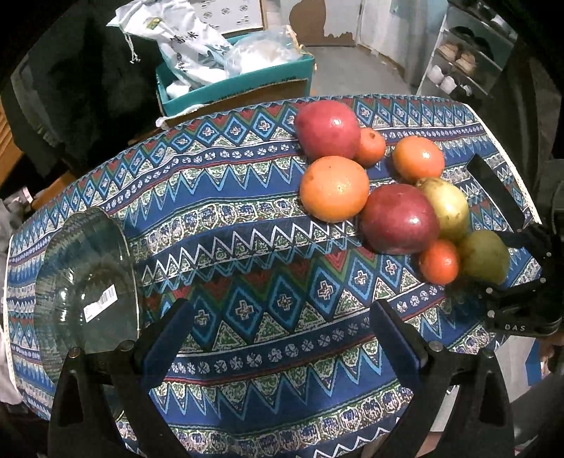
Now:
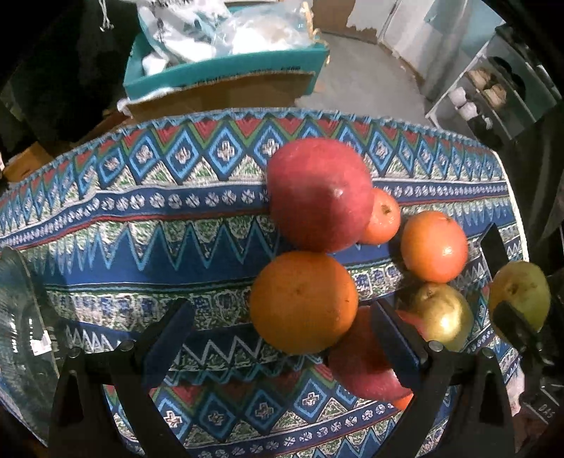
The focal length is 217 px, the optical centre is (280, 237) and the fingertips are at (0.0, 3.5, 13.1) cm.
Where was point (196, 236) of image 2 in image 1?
[255, 171]
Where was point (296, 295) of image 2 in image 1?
[329, 169]
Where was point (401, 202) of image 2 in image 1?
[388, 142]
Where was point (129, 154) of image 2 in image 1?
[196, 133]
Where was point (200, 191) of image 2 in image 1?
[252, 148]
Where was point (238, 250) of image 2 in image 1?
[285, 176]
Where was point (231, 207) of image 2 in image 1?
[275, 153]
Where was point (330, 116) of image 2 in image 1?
[325, 98]
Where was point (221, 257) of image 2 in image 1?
[274, 181]
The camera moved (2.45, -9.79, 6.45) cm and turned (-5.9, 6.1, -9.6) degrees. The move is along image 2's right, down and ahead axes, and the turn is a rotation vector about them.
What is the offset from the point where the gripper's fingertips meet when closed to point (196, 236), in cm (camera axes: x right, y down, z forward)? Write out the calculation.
Same point in image 1: (255, 171)
Lens distortion: small
With the camera's turn undone = (255, 171) rotated by (5.9, -6.1, 9.6) degrees = (244, 139)
Shift in y = 139 − 236 = -97 px
Pixels from centre = 139 − 237 = -98 px
Depth = (focal length × move down − pixels from centre × move ahead) ÷ shift = (217 × (-9.79) − (-98) × 6.45) ÷ (-97) = (-2124.43 − (-632.1)) ÷ (-97) = -1492.33 ÷ (-97) = 15.4 cm
Right of the camera ≈ -6.3 cm
Down from the camera ≈ -0.1 cm
From the fingertips = (right, down, depth) − fingertips = (-6.3, -0.1, 15.4) − (0.0, 3.5, 13.1) = (-6.3, -3.6, 2.3) cm
Between the fingers? no
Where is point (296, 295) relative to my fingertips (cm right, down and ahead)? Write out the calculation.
Same point in image 1: (329, 169)
Lens distortion: small
With the camera's turn undone = (329, 169) rotated by (5.9, -6.1, 9.6) degrees = (319, 153)
Shift in y = 153 − 295 = -142 px
Pixels from centre = 153 − 237 = -84 px
Depth = (focal length × move down − pixels from centre × move ahead) ÷ shift = (217 × (-9.79) − (-84) × 6.45) ÷ (-142) = (-2124.43 − (-541.8)) ÷ (-142) = -1582.63 ÷ (-142) = 11.1 cm
Right of the camera = (x − centre x) × depth ÷ focal length = (296 − 280) × 11.1 ÷ 217 = 0.8 cm
Down from the camera = (y − centre y) × depth ÷ focal length = (295 − 237) × 11.1 ÷ 217 = 3.0 cm
From the fingertips = (right, down, depth) − fingertips = (0.8, 3.0, 11.1) − (0.0, 3.5, 13.1) = (0.8, -0.5, -2.0) cm
Between the fingers? yes
